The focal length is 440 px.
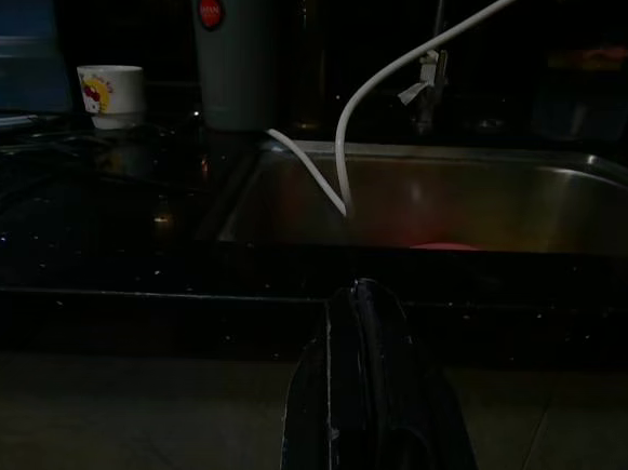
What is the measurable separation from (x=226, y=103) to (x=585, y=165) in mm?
559

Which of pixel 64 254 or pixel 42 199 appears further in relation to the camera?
pixel 42 199

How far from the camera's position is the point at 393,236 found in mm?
727

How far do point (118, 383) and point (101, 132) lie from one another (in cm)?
41.3

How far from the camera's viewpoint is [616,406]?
30.5cm

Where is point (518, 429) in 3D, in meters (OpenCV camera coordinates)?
(0.151, 0.143, 0.317)

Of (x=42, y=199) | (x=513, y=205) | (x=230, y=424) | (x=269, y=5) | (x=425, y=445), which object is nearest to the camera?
(x=425, y=445)

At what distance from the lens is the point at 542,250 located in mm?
702

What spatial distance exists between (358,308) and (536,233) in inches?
27.66

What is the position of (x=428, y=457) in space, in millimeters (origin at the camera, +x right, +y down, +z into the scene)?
(17, 32, 63)

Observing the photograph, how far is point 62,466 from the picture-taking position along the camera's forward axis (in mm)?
355

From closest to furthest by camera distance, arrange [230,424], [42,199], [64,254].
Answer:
[64,254] → [230,424] → [42,199]

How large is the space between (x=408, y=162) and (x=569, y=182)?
0.247m

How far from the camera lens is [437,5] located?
66.0 centimetres

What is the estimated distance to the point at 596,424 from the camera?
1.026 feet

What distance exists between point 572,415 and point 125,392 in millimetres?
322

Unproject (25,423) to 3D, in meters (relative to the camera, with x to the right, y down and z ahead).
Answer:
(-0.218, 0.142, 0.333)

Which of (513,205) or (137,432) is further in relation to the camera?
(513,205)

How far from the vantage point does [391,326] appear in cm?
8.5

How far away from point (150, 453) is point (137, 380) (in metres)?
0.078

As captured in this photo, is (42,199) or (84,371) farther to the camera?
(42,199)

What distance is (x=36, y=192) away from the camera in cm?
39.3

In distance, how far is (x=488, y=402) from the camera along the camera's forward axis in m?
0.305
